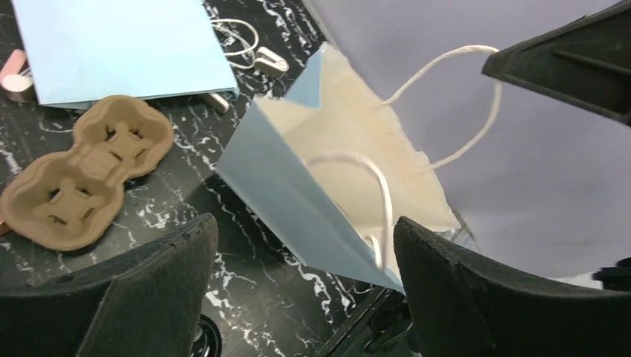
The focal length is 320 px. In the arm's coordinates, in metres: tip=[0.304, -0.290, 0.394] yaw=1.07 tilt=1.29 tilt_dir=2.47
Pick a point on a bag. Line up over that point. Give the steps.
Bag: pixel (323, 129)
Going straight down, the gripper lands at: (170, 275)
Gap right in the picture ≈ 0.056 m
Gap up in the picture ≈ 0.099 m
Picture right, in the arm's axes = (cos(yaw), sin(yaw)) = (cos(1.07), sin(1.07)) = (0.480, 0.877)
Picture up, in the arm's axes = (-sin(yaw), cos(yaw)) = (-0.877, 0.480)
Move = gap right · picture right + gap up · picture up = 0.056 · (0.480, 0.877) + 0.099 · (-0.877, 0.480) = (-0.060, 0.097) m
Target = tip + move = (0.304, -0.290) + (-0.060, 0.097) = (0.244, -0.193) m
Length of the move = √((-0.060)² + 0.097²) = 0.114 m
Lined up already (within 0.02 m)? 0.114 ≥ 0.02, so no
